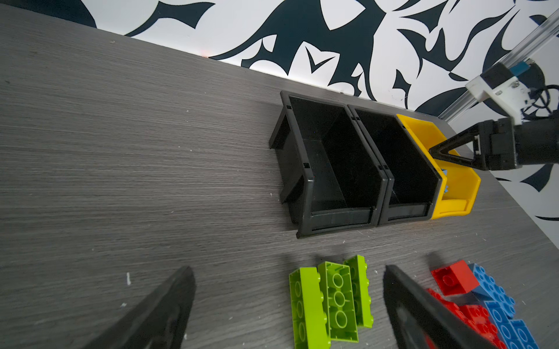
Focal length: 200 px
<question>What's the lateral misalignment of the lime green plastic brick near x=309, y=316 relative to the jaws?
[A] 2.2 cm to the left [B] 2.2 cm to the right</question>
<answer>[B] 2.2 cm to the right</answer>
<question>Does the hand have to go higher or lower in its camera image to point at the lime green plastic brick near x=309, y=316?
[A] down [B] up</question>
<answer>[A] down</answer>
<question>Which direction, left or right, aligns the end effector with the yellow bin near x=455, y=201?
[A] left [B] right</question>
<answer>[B] right</answer>
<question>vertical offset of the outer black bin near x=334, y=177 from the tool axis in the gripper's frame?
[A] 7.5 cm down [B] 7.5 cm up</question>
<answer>[A] 7.5 cm down</answer>
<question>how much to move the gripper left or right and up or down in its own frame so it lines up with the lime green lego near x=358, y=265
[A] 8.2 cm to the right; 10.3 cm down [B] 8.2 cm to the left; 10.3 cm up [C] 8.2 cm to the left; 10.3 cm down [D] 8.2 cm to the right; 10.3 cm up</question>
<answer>[A] 8.2 cm to the right; 10.3 cm down</answer>
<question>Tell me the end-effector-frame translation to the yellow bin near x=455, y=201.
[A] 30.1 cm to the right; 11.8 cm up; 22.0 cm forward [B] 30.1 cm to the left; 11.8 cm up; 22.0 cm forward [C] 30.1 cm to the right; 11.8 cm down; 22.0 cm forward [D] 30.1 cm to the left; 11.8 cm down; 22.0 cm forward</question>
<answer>[C] 30.1 cm to the right; 11.8 cm down; 22.0 cm forward</answer>
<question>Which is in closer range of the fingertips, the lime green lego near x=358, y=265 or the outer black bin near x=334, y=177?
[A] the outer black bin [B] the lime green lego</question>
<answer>[B] the lime green lego</answer>
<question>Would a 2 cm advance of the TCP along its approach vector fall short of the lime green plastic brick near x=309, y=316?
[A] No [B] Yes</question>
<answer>[B] Yes</answer>
